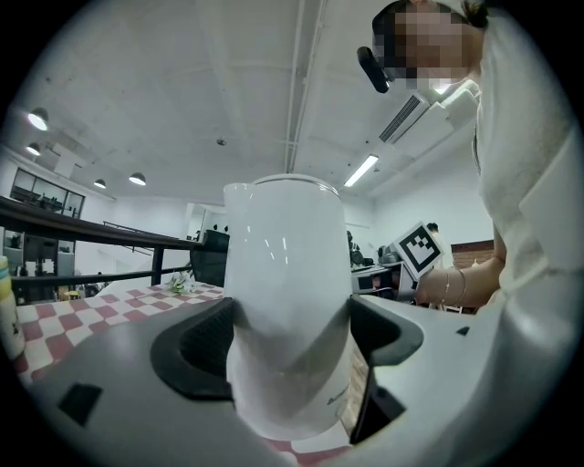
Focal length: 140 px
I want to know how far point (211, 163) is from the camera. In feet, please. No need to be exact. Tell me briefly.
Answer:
Somewhere near 12 ft.
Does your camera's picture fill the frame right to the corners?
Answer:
No, the corners are black.
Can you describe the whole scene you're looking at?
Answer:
I'm in a bright indoor room with a white ceiling, and a glossy white vessel stands right in front of me between dark gripper pads. Below it is a table with a red and white checked cloth, and a dark railing runs along the left. On the right is a person in a light top, near a black and white square marker.
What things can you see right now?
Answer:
I can see a white vessel, gripper jaws, a checked tablecloth, a dark railing, ceiling lights, a square black and white marker and a person.
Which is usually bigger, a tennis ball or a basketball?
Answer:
A basketball.
